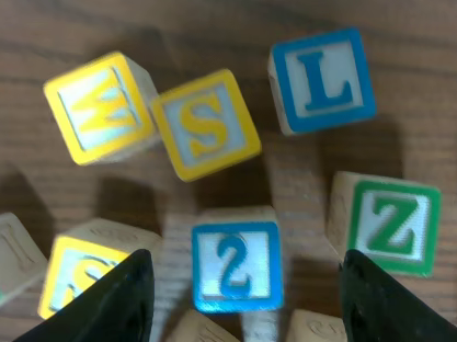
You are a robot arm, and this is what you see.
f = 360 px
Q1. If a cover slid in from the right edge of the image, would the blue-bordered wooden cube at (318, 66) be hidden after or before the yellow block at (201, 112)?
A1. before

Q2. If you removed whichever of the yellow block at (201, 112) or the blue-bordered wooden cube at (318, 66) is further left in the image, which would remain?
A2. the blue-bordered wooden cube

